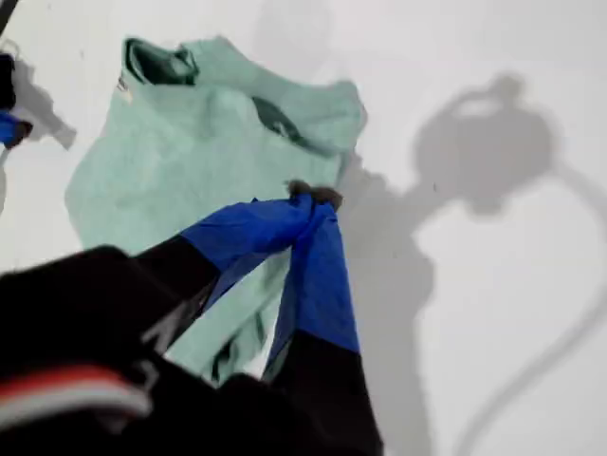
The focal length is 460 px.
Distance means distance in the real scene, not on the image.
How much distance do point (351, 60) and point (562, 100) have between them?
11.3 cm

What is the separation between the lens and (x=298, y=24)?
0.289 m

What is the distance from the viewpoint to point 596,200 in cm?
21.6

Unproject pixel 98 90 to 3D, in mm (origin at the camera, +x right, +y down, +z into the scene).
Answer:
(-162, -110, 375)

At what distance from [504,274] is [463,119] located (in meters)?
0.082

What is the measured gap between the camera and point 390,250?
0.860 ft

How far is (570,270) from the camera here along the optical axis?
22.1cm

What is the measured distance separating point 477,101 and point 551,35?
0.043 meters

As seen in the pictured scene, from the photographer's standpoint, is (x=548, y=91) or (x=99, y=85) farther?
(x=99, y=85)

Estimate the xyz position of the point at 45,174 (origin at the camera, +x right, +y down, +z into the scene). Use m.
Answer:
(-0.219, -0.046, 0.404)

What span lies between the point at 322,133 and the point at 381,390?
5.80 inches

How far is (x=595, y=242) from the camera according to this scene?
217 millimetres

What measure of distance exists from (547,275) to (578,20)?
0.121 m

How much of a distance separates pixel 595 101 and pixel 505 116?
3.8 centimetres

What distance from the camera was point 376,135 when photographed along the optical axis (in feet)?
0.871

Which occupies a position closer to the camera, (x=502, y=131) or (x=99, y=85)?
(x=502, y=131)

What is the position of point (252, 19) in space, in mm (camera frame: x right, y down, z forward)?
(-31, -136, 305)

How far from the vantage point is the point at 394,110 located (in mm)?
261

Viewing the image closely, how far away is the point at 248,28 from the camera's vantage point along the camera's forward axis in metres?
0.306

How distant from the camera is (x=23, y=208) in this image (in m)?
0.417
